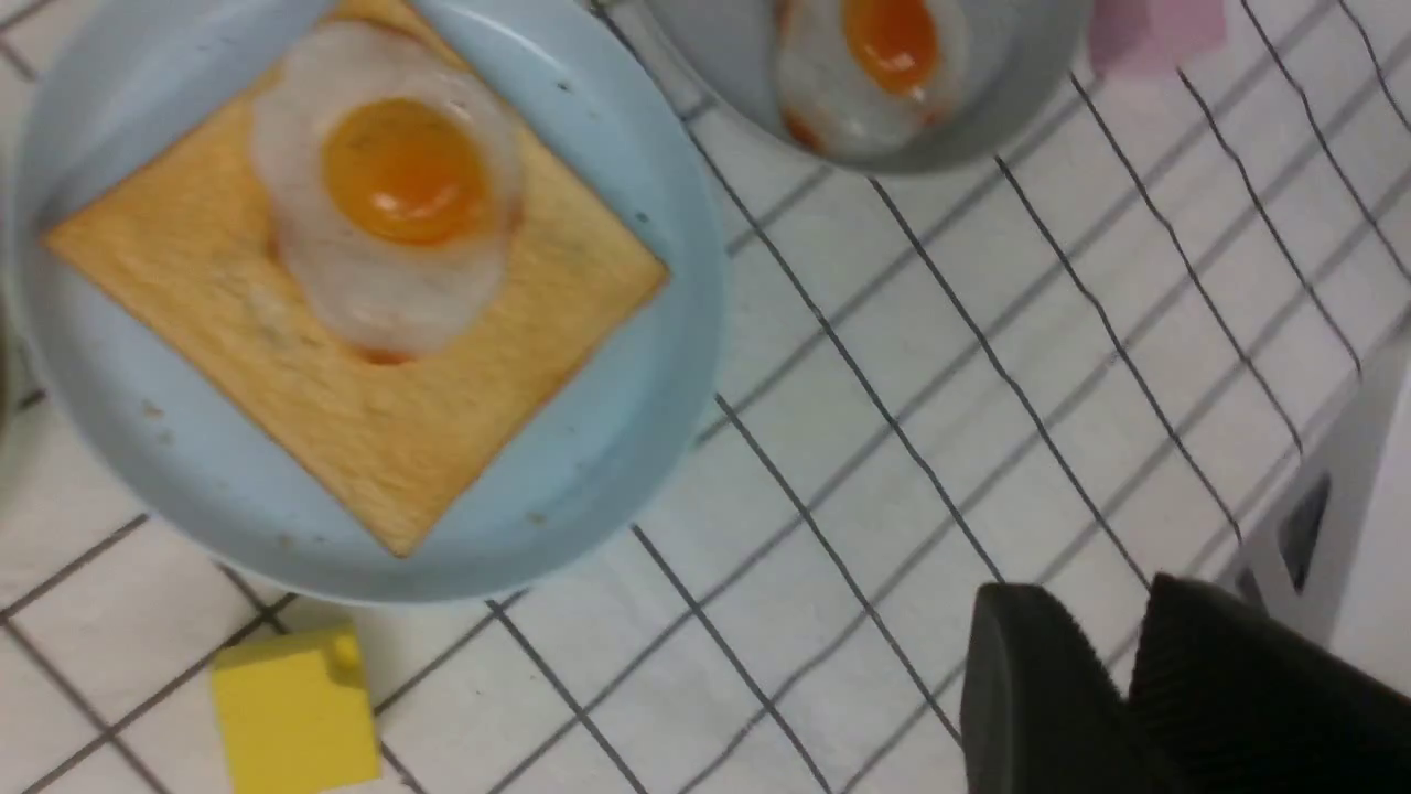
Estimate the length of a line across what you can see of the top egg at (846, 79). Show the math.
Physical size ≈ 6.9 cm
Edge pixels: (776, 79), (960, 79)
Size in pixels = 960 − 776 = 184 px
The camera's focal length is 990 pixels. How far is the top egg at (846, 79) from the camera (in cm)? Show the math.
Distance = focal length × physical size / size in pixels = 990 × 6.9 / 184 = 37.1 cm
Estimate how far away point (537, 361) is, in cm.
28.9
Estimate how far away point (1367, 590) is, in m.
0.470
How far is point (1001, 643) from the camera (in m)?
0.103
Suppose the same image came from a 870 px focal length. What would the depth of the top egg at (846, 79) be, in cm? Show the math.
Distance = focal length × physical size / size in pixels = 870 × 6.9 / 184 = 32.6 cm
